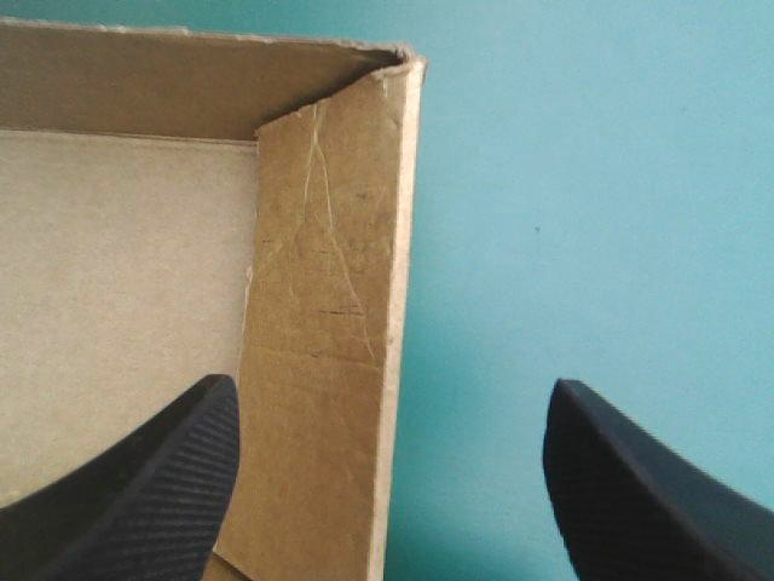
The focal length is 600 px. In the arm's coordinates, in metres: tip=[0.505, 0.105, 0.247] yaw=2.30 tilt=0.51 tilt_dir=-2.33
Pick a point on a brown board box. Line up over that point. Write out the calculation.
Brown board box: at (182, 247)
Spot straight below the gripper: (401, 379)
Gap right in the image ~ -0.102 m
Gap up in the image ~ 0.058 m
Image right, in the arm's axes = (cos(yaw), sin(yaw)) = (cos(2.30), sin(2.30)) = (-0.666, 0.746)
Image up, in the arm's axes = (-sin(yaw), cos(yaw)) = (-0.746, -0.666)
Move = gap right * image right + gap up * image up = -0.102 * (-0.666, 0.746) + 0.058 * (-0.746, -0.666) = (0.025, -0.115) m
Target = tip + move = (0.505, 0.105) + (0.025, -0.115) = (0.530, -0.010) m
Length of the move = sqrt(0.025**2 + (-0.115)**2) = 0.118 m
Lined up before moving (within 0.02 m)? 0.118 >= 0.02, so no
